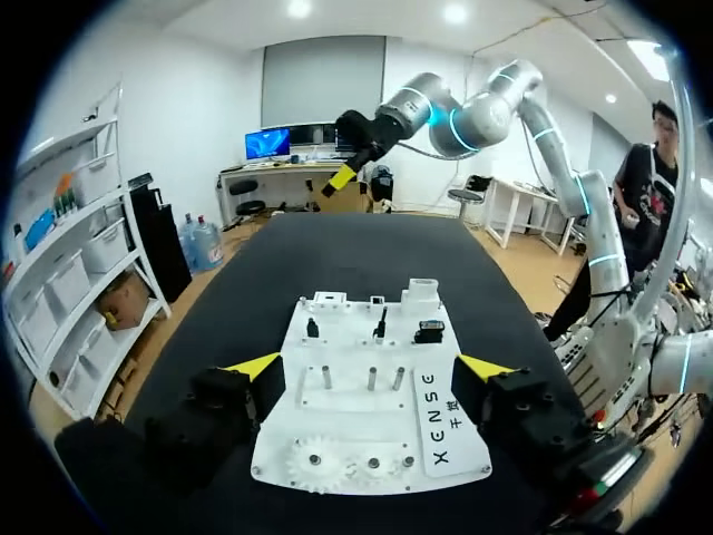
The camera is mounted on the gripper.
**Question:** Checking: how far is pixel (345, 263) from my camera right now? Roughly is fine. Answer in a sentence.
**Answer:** The range from the camera to pixel (345, 263) is 52 centimeters.

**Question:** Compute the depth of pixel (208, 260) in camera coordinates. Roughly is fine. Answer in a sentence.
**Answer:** Pixel (208, 260) appears at a camera distance of 168 centimeters.

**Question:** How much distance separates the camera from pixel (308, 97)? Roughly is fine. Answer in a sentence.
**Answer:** Judging by eye, pixel (308, 97) is 250 centimeters from the camera.

